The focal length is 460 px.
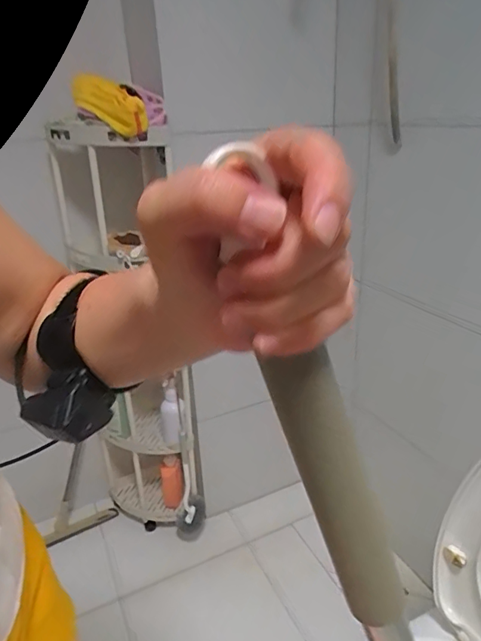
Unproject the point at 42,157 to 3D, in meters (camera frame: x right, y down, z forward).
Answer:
(-0.418, -0.345, 0.978)

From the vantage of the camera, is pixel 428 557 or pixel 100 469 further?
pixel 100 469

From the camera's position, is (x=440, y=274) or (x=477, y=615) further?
(x=440, y=274)

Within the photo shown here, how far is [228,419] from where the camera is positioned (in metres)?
1.452

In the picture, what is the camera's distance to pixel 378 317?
1.084 m

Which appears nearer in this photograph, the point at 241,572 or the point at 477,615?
the point at 477,615

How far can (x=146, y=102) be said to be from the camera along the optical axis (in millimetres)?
918

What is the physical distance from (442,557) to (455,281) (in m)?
0.657

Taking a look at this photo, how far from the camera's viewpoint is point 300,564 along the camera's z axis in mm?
1287

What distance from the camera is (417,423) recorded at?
3.633 ft

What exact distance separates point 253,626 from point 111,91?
1.256 metres

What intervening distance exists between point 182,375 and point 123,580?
1.964ft

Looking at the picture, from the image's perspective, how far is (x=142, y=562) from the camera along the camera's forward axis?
1313mm

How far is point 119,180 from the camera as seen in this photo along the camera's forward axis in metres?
1.081

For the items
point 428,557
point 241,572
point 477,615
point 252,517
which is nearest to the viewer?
point 477,615

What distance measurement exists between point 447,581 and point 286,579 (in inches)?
24.01

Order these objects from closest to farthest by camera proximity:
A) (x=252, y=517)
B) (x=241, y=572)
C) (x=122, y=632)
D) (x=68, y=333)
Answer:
(x=68, y=333)
(x=122, y=632)
(x=241, y=572)
(x=252, y=517)

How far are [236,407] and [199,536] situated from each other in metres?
0.406

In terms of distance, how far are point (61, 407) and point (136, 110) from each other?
2.320 ft

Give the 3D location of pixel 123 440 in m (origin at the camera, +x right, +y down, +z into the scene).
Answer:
(-0.317, 0.327, 1.260)

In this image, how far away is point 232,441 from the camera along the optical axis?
4.770 ft

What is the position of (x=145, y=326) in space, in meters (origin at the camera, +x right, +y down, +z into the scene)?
(-0.050, 0.003, 0.245)

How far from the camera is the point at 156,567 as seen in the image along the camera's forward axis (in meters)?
1.308
